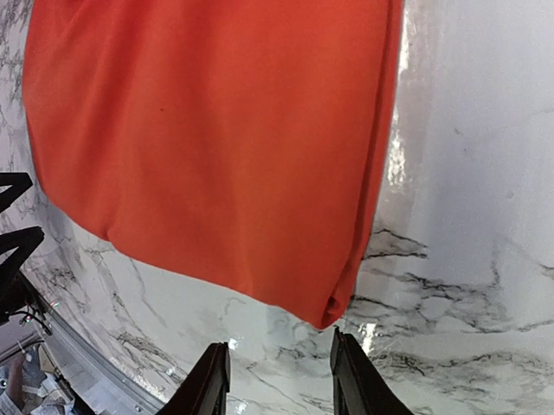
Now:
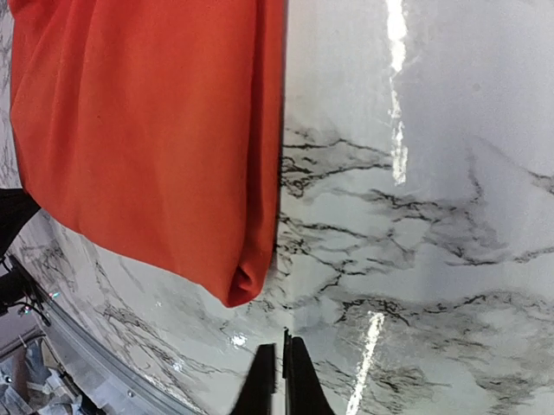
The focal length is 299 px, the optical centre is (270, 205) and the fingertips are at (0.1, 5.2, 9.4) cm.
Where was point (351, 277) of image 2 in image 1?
[379, 338]
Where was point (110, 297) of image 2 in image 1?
[127, 326]
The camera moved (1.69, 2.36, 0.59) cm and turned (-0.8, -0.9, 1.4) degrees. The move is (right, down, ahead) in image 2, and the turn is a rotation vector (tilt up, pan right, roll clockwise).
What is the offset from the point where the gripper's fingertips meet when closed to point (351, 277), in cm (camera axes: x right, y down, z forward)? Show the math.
In image 1: (379, 338)
Lens distortion: too large to triangulate
Depth ≈ 9.2 cm
Right of the camera = (x − centre x) × depth / focal length = (351 − 270) × 9.2 / 299 = 2.5 cm
Down from the camera = (y − centre y) × depth / focal length = (277 − 205) × 9.2 / 299 = 2.2 cm
From the fingertips = (right, down, depth) − fingertips = (2.5, 2.2, 9.2) − (0.1, 5.2, 9.4) = (2.4, -3.0, -0.2) cm
Between the fingers? no
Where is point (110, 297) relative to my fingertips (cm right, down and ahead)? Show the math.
In image 1: (127, 326)
Lens distortion: too large to triangulate
Depth ≈ 20.1 cm
Right of the camera ≈ -12.4 cm
Down from the camera ≈ 7.1 cm
From the fingertips = (right, down, depth) − fingertips = (-12.4, 7.1, 20.1) − (0.1, 5.2, 9.4) = (-12.5, 1.9, 10.7) cm
Between the fingers? no
